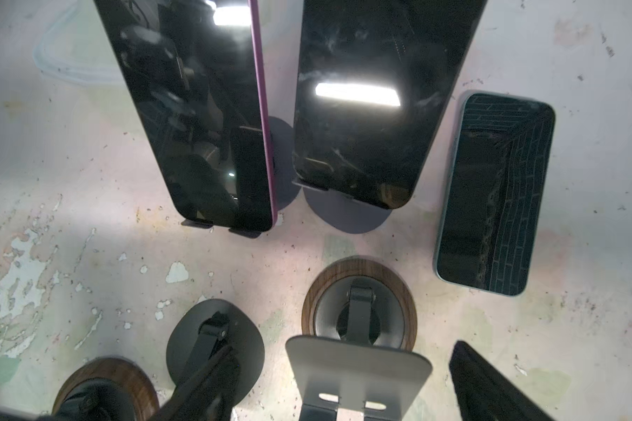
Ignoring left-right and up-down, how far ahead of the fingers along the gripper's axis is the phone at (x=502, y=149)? Around 13.2 cm forward.
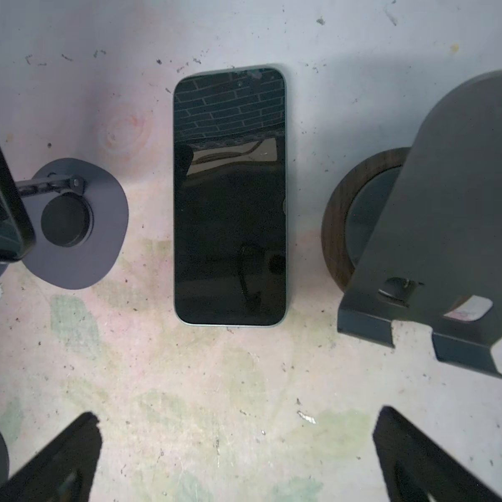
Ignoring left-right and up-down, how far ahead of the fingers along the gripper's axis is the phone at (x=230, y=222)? Around 10.6 cm forward.
